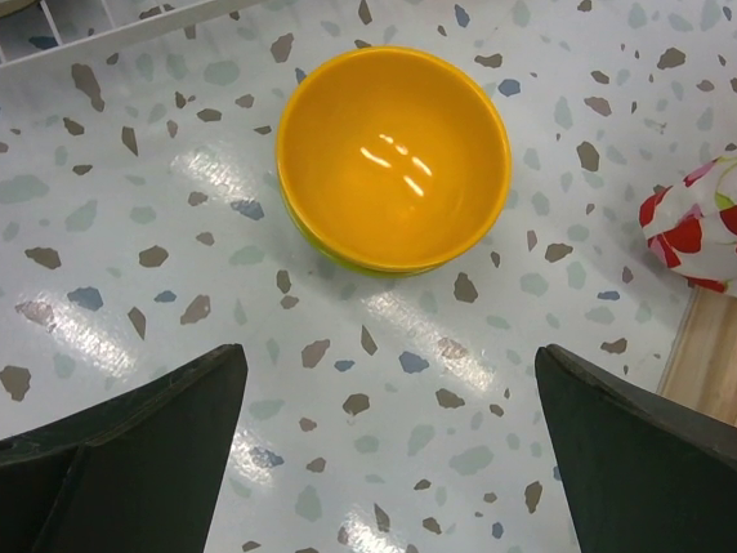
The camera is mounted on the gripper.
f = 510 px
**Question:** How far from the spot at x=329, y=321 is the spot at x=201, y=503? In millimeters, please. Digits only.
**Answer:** 190

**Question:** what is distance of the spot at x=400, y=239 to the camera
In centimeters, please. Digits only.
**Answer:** 27.6

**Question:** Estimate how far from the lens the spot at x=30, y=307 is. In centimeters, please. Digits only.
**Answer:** 28.5

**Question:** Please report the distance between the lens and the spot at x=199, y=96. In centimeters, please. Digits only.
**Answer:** 31.0

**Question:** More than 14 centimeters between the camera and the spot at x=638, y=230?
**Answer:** Yes.

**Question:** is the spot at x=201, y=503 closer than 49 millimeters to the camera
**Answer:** No.

